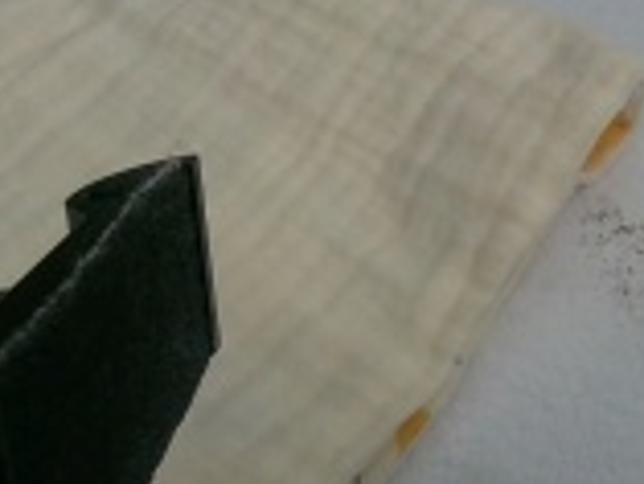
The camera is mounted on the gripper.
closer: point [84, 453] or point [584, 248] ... point [84, 453]
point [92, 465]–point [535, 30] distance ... 17 cm
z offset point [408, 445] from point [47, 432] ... 9 cm
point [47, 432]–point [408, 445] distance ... 10 cm
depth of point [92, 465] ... 8 cm
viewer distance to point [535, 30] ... 22 cm
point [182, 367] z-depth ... 10 cm
